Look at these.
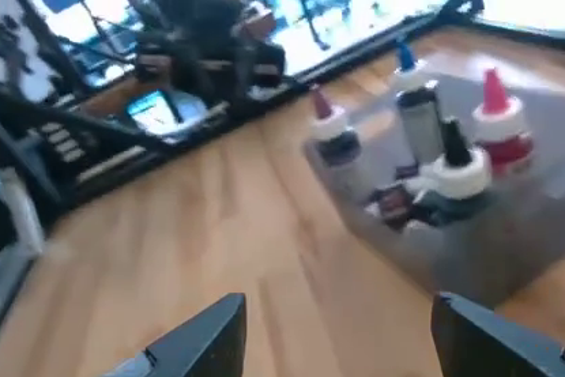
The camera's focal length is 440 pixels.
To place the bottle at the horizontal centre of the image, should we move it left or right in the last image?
left

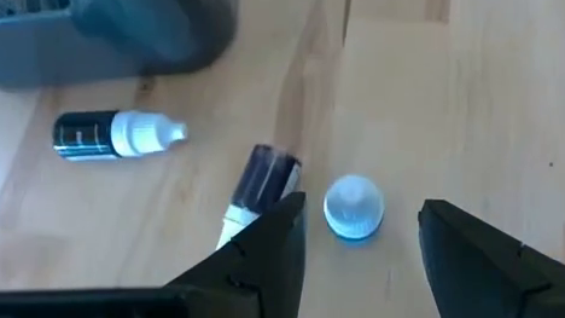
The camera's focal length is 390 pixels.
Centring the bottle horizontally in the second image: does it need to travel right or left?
right

